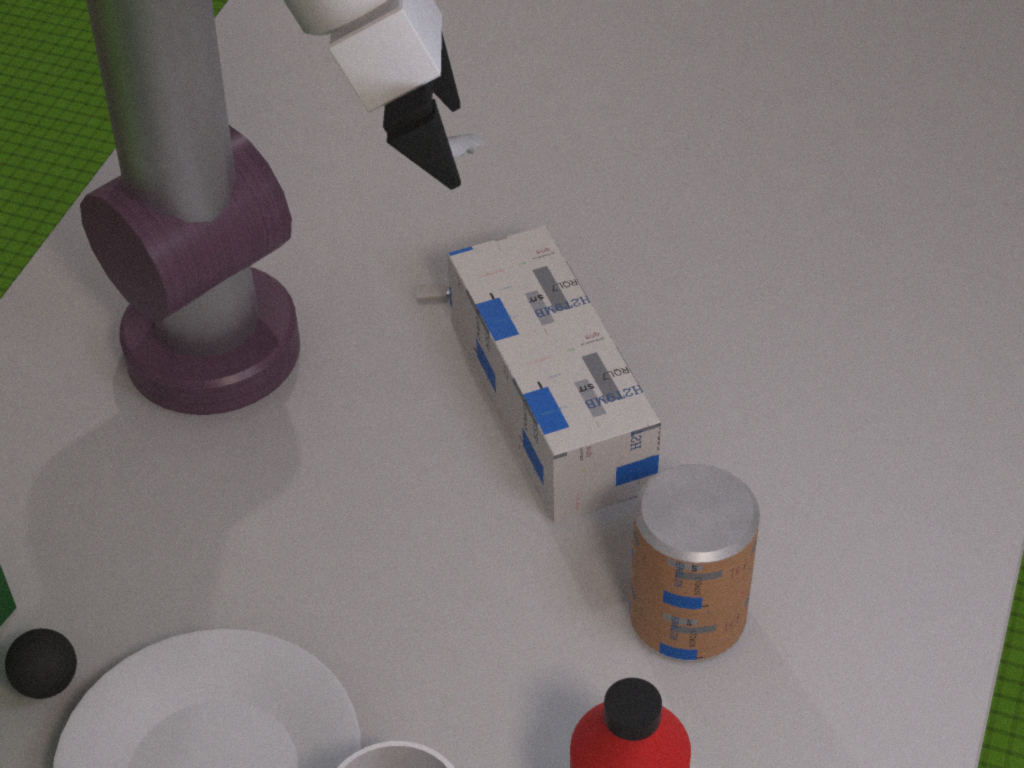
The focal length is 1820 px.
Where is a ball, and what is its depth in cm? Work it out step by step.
Position in the image: (40, 663)
Edge pixels: (41, 628), (41, 698)
Apparent size = 698 - 628 = 70 px
Real size ≈ 4.2 cm
Distance = focal length * real size / apparent size = 1820 * 4.2 / 70 = 109.2 cm
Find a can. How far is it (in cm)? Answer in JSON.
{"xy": [692, 561], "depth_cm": 105.5}
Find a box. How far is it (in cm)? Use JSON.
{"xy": [553, 373], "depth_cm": 120.4}
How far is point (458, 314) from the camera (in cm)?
130.5
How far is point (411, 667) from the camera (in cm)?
113.6
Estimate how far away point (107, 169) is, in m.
1.458
